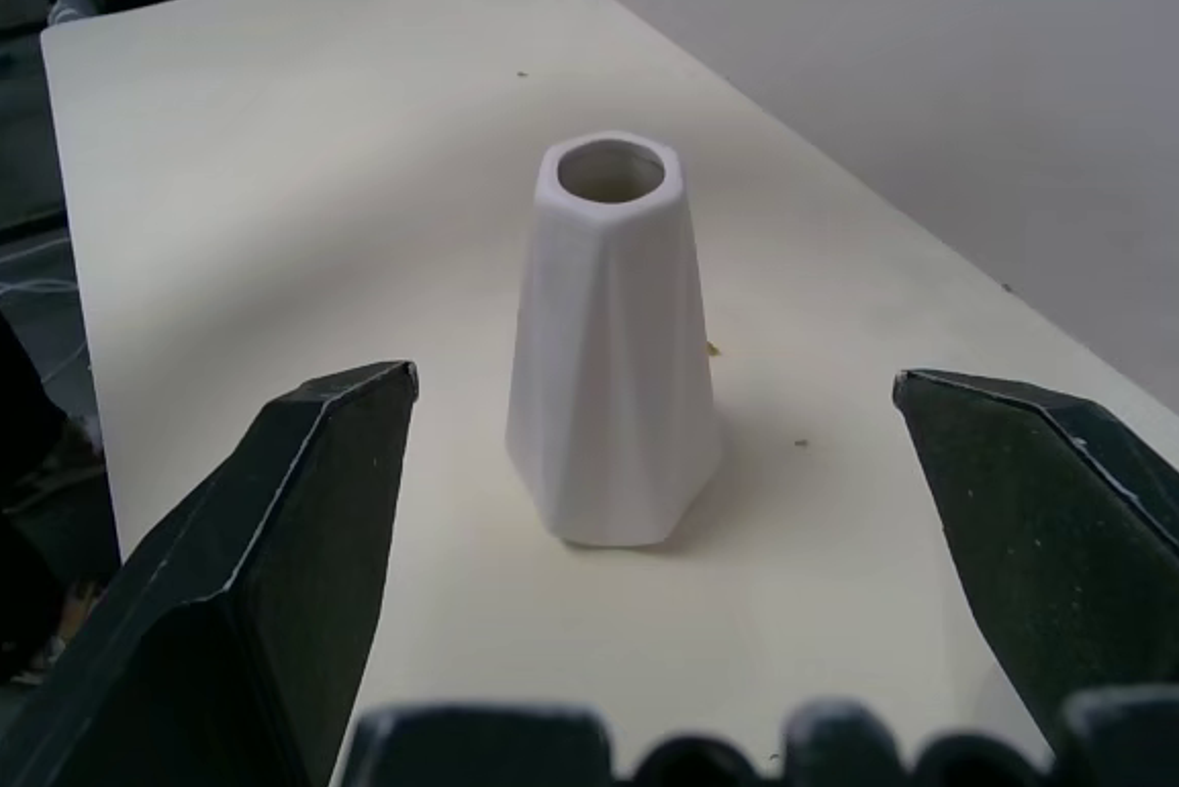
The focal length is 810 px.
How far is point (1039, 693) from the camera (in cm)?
7.5
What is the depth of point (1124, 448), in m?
0.070
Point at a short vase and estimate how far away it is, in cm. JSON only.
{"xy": [616, 338], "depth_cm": 23.4}
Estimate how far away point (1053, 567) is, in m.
0.073
